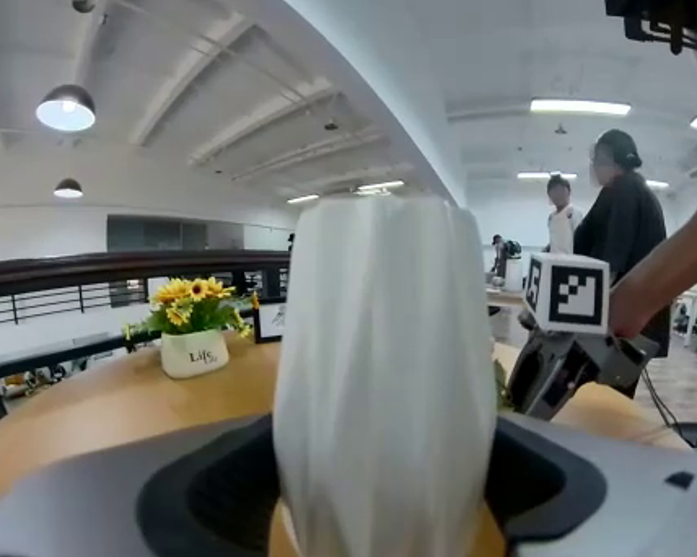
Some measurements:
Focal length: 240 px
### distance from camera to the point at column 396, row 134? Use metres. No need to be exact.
2.0 m

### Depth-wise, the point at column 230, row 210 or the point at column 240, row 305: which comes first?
the point at column 240, row 305

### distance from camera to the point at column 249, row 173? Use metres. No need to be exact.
5.3 m

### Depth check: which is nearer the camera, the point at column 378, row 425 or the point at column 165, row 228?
the point at column 378, row 425

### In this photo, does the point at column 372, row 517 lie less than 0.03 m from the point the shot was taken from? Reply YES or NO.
NO

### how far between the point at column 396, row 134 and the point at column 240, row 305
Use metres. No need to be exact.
2.1 m

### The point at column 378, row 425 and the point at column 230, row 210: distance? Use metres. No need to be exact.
6.4 m

